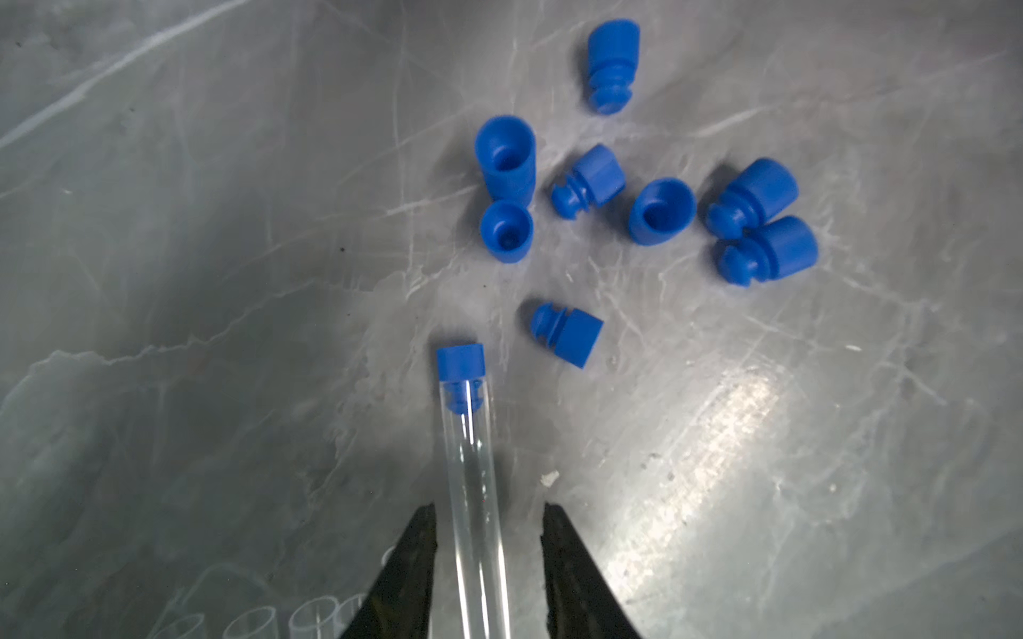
| the blue stopper at (x=762, y=191) - width (millimeters) | 15 |
| the blue stopper at (x=762, y=191) depth (millimeters) | 101 |
